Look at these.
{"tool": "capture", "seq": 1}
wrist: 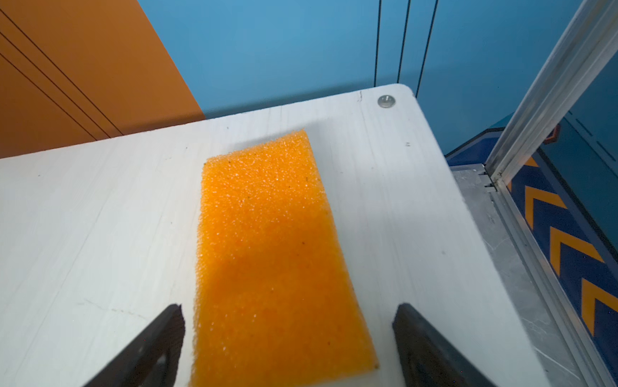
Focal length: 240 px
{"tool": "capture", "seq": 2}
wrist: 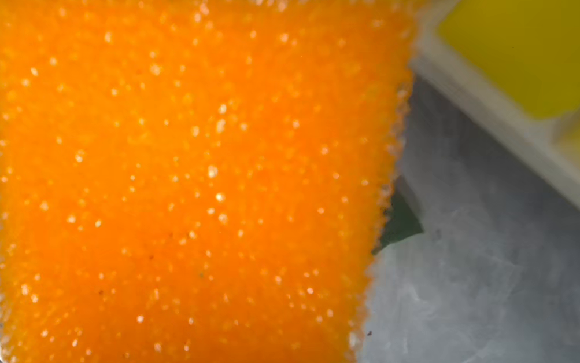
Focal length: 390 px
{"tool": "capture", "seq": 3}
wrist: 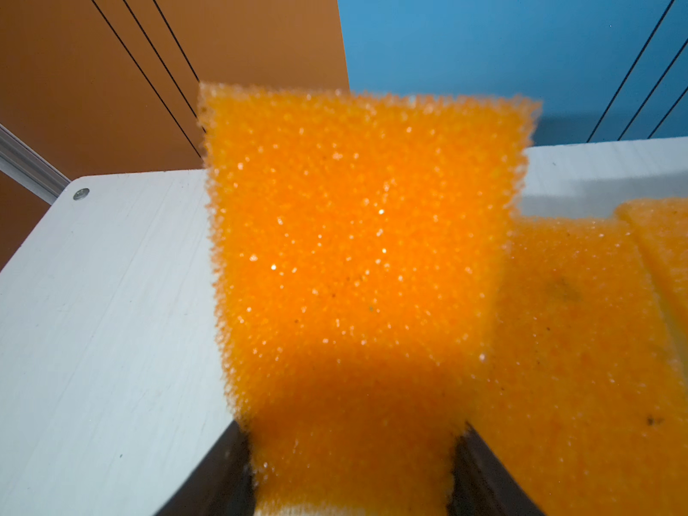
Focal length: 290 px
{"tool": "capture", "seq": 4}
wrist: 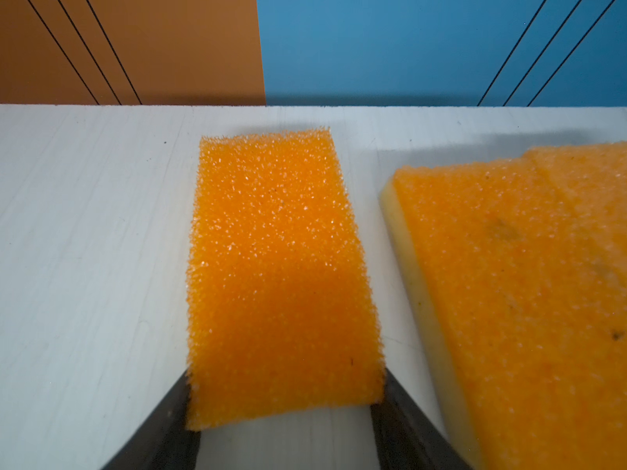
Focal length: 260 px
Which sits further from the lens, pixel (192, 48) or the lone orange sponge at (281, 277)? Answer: pixel (192, 48)
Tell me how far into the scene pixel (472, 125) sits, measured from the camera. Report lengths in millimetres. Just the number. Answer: 176
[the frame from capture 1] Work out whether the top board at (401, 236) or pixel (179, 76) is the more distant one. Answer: pixel (179, 76)
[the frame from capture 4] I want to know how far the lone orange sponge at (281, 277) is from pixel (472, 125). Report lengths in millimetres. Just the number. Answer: 160
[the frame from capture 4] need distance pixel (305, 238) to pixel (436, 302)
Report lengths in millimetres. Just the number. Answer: 53
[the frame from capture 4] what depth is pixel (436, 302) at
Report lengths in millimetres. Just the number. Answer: 100
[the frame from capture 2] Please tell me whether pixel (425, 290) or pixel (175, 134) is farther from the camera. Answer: pixel (425, 290)
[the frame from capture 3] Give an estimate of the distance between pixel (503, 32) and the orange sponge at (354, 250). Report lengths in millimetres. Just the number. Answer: 368
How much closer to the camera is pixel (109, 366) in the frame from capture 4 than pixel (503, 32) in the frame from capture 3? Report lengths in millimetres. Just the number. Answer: 199
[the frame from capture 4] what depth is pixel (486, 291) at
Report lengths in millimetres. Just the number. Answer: 102
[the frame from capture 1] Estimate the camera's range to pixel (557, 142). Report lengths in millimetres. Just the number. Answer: 428
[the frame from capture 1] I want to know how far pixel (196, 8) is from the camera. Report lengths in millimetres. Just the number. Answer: 307
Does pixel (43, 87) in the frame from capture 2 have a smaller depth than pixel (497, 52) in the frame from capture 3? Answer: Yep.
